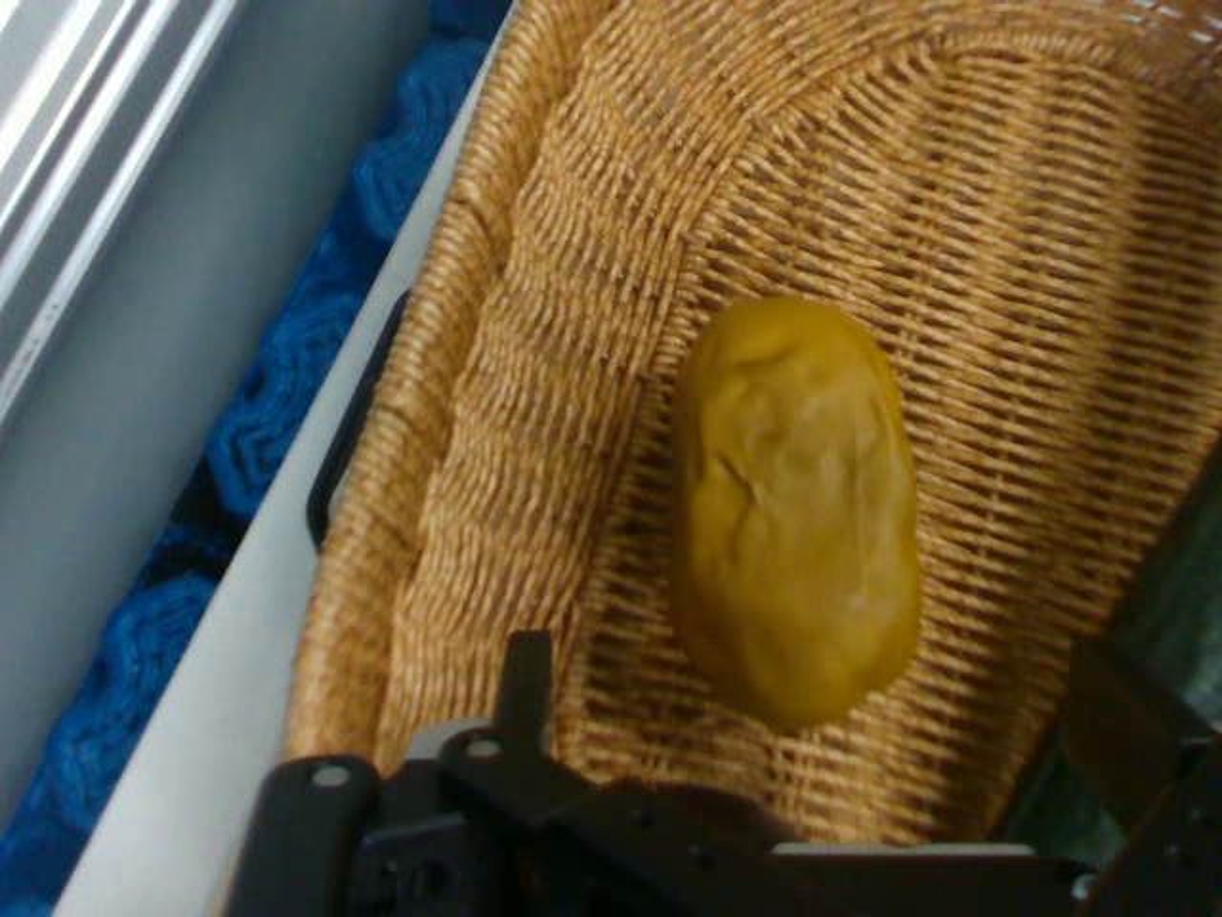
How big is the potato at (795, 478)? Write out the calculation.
True size ≈ 9.2 cm
Edge pixels: (795, 298), (795, 734)
Apparent size = 734 - 298 = 436 px
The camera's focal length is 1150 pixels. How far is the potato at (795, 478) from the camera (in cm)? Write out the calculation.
Depth = focal length * true size / apparent size = 1150 * 9.2 / 436 = 24.3 cm
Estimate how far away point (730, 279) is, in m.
0.302
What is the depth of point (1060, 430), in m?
0.290
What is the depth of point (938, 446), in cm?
29.0
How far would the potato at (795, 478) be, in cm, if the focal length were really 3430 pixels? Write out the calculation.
Depth = focal length * true size / apparent size = 3430 * 9.2 / 436 = 72.4 cm
